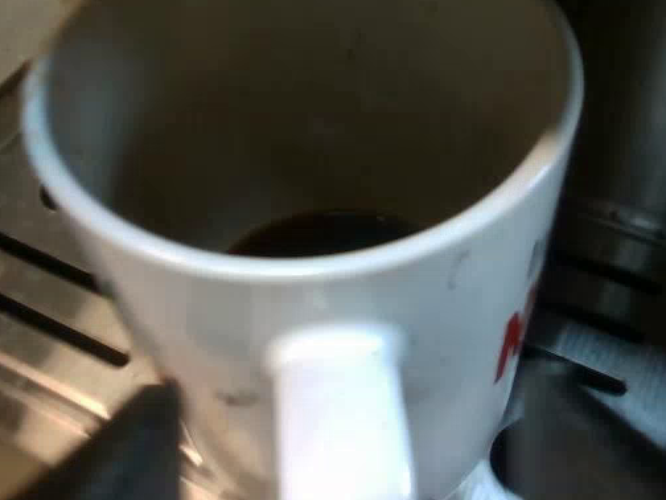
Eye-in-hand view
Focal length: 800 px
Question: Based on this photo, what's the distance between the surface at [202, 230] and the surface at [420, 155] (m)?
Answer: I'd say 0.056 m.

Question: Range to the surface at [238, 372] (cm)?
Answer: Approximately 12.1 cm.

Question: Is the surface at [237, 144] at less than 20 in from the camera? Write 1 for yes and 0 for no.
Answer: 1

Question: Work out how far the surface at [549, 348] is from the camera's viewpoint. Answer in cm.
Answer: Close to 20.3 cm.

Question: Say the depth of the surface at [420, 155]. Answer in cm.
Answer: The surface at [420, 155] sits about 19.3 cm away.

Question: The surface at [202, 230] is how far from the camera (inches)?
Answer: Maybe 7.8 in.

